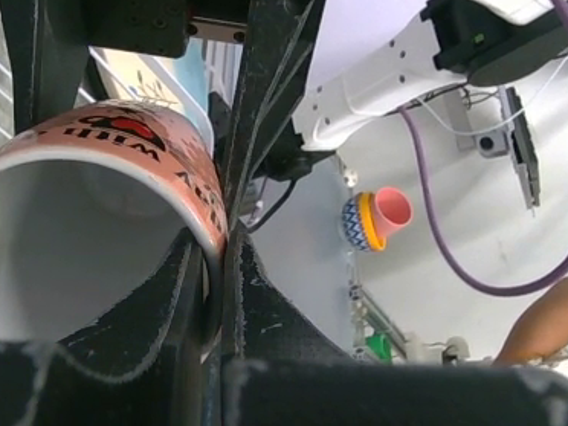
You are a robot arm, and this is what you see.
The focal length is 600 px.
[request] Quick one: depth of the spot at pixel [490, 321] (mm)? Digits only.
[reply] 1718
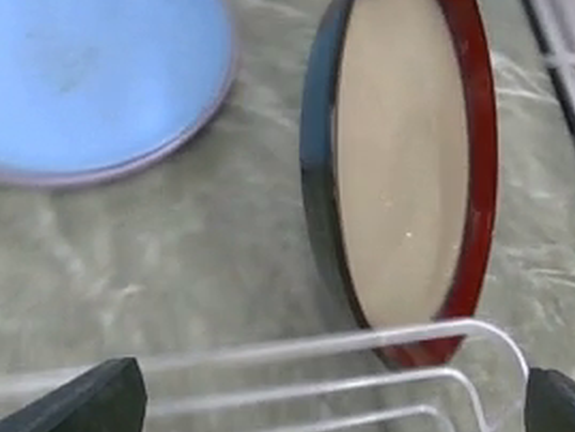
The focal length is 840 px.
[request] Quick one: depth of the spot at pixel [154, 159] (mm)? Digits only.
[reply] 462
